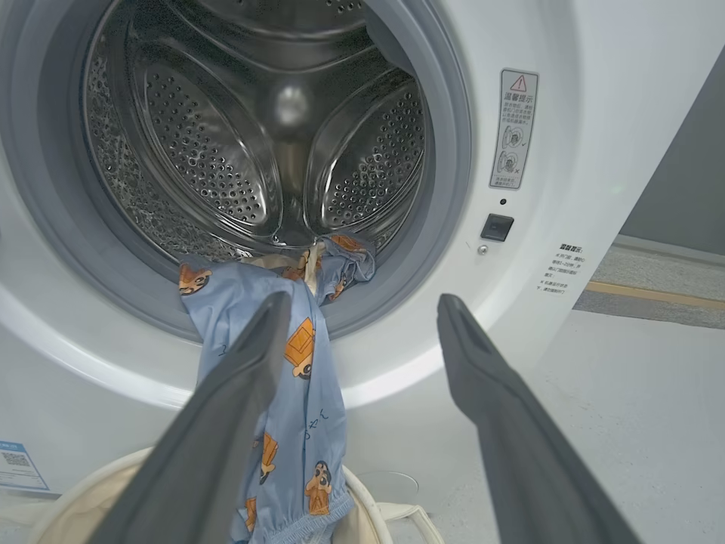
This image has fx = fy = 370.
| the spot at pixel (193, 350) distance to camera (meters) | 0.36 |
| the drum at (270, 136) depth (meters) | 0.58 |
| spatial distance the warning label at (516, 128) to the small black latch socket at (498, 226) (meters) | 0.08 |
| lens-to-small black latch socket at (498, 226) distance (meters) | 0.31 |
| closer one (the warning label at (516, 128), the spot at pixel (550, 309)) | warning label at (516, 128) |
| the QR code at (16, 461) vs the spot at pixel (152, 71) farther | spot at pixel (152, 71) |
